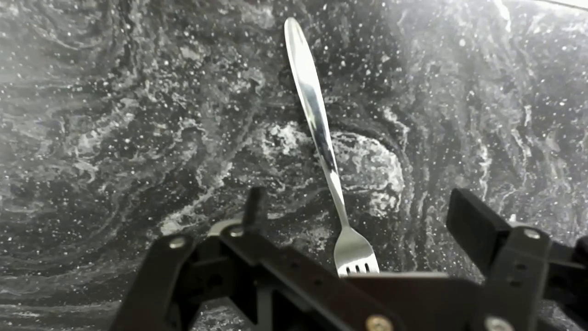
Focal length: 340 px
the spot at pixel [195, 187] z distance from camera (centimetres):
21.2
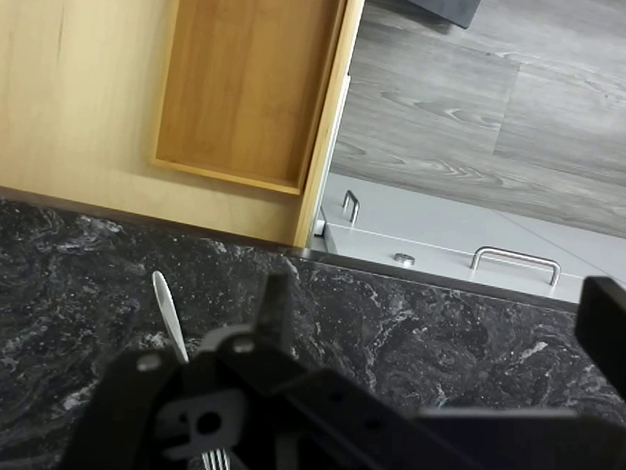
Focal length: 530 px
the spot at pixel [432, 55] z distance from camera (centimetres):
127.5
